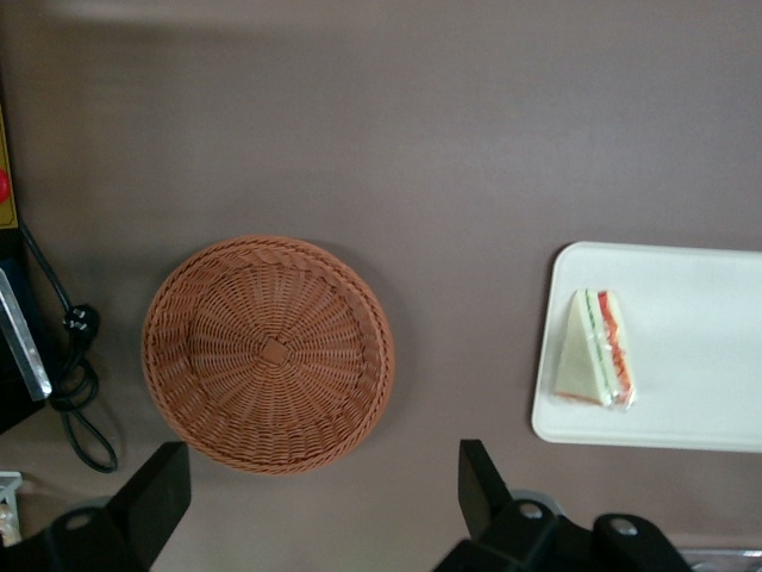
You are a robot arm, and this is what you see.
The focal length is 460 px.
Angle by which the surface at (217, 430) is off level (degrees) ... 53
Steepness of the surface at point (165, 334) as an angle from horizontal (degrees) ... 58
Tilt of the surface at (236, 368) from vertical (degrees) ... 89
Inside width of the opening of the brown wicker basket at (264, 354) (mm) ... 274
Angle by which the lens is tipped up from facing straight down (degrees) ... 12
